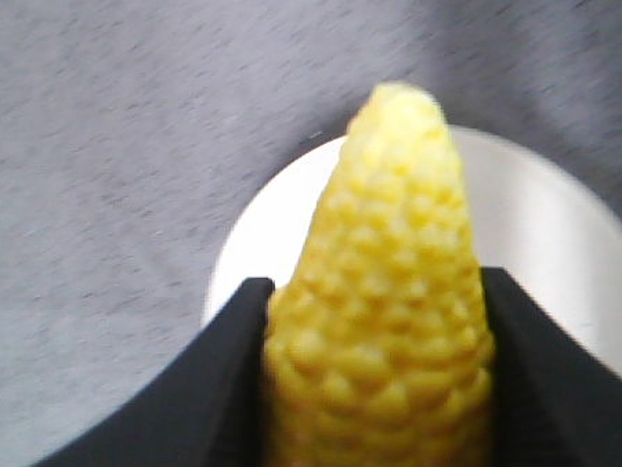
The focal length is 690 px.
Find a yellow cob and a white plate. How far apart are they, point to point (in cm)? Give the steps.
Yellow cob: pixel (378, 355), depth ≈ 8.8 cm
White plate: pixel (543, 227), depth ≈ 25.7 cm
Gap in the image plane ≈ 6.4 cm
Depth gap = 25.7 − 8.8 = 16.9 cm
Total distance = √(gap in the image plane² + depth gap²) = √(6.4² + 16.9²) = 18.1 cm
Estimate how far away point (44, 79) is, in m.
0.372
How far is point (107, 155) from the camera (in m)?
0.353
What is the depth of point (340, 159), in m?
0.102
